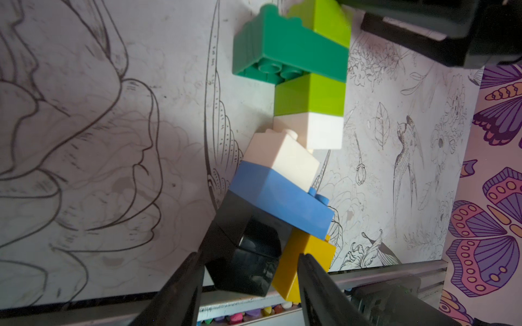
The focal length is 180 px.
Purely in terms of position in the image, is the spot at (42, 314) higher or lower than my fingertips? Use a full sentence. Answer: The spot at (42, 314) is lower in the image.
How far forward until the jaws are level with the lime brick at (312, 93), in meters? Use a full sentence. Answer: The gripper's remaining advance to be level with the lime brick at (312, 93) is 0.043 m.
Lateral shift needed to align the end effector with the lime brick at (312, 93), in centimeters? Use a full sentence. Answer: For the fingers to line up with the lime brick at (312, 93), the hand should shift 3.3 cm to the right.
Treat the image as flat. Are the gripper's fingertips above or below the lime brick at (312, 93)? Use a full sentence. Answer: In the image, the gripper's fingertips are below the lime brick at (312, 93).
